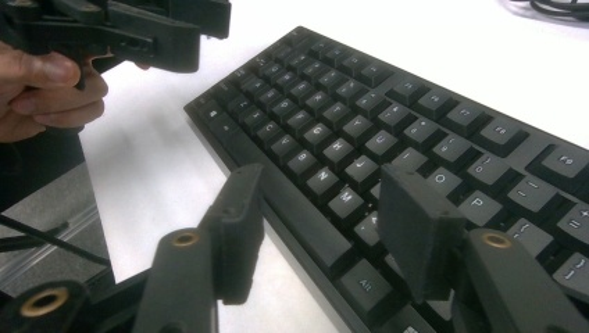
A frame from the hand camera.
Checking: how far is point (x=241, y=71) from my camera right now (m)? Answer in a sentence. In camera coordinates, point (x=241, y=71) has a depth of 0.25 m.
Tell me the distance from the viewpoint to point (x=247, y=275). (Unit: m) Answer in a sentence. The camera is separated from point (x=247, y=275) by 0.07 m.
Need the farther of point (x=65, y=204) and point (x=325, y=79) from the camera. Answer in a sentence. Of point (x=65, y=204) and point (x=325, y=79), the one sitting further away is point (x=65, y=204).
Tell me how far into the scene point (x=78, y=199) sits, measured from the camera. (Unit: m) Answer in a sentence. Point (x=78, y=199) lies at roughly 1.25 m from the camera.
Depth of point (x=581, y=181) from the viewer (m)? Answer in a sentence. Relative to the camera, point (x=581, y=181) sits at a depth of 0.12 m.
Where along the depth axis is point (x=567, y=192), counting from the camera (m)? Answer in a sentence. The estimated depth of point (x=567, y=192) from the camera is 0.12 m.
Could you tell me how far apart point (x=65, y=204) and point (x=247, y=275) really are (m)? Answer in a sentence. A straight line from point (x=65, y=204) to point (x=247, y=275) would be 1.52 m long.
